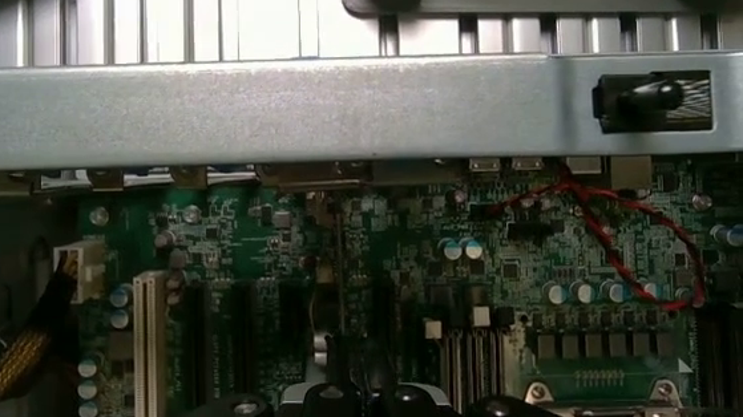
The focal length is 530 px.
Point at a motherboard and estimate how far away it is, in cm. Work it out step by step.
Position in the image: (215, 288)
Endpoints: (76, 312), (705, 312)
Size in pixels = 705 - 76 = 629 px
True size ≈ 28.0 cm
Depth = focal length * true size / size in pixels = 530 * 28.0 / 629 = 23.6 cm
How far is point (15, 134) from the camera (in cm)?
8.3
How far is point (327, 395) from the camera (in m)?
0.105
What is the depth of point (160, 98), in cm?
8.3
